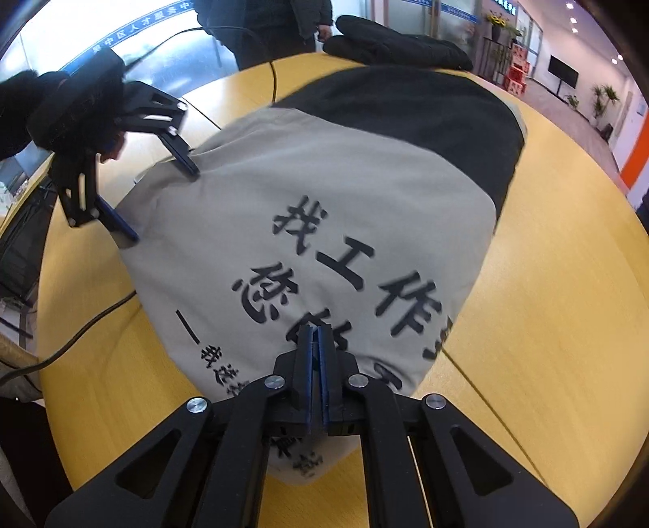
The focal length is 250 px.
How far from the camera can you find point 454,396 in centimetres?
11.5

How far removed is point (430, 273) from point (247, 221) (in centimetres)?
11.7

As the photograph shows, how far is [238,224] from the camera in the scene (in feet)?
0.514

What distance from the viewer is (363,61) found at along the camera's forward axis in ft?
1.373

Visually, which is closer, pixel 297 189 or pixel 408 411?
pixel 408 411

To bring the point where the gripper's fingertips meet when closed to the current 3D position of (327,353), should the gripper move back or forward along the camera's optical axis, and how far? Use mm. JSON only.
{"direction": "back", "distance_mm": 36}

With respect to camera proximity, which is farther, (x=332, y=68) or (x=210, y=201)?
(x=332, y=68)

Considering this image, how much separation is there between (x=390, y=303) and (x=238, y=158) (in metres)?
0.172

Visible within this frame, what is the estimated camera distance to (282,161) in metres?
0.186

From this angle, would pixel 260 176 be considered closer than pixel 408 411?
No

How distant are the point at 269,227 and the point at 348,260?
0.054 meters

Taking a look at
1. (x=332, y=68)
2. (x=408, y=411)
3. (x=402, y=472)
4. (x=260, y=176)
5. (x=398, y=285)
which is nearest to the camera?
(x=402, y=472)

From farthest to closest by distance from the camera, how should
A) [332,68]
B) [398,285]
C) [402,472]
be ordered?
[332,68]
[398,285]
[402,472]

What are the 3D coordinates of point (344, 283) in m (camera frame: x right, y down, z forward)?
(0.017, 0.009, 0.133)

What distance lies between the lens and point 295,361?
0.090m

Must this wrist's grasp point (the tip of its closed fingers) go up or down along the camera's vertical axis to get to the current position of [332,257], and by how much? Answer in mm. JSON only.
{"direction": "up", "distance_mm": 42}

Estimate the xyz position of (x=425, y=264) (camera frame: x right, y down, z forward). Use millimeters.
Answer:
(65, -1, 134)

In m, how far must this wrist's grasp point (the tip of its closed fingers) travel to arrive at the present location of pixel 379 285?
0.045

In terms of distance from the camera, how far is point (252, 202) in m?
0.165

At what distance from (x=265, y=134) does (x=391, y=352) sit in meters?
0.211

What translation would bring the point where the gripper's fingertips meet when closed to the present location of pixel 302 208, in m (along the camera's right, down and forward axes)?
(-0.007, -0.074, 0.030)

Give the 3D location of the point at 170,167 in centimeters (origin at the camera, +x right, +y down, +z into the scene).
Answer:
(-13.0, -9.2, 19.1)

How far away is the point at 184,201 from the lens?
6.84 inches

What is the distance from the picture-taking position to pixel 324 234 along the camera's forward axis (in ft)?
0.489

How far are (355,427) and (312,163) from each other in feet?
0.567

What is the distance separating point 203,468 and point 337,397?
47mm

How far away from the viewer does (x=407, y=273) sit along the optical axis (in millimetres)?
133
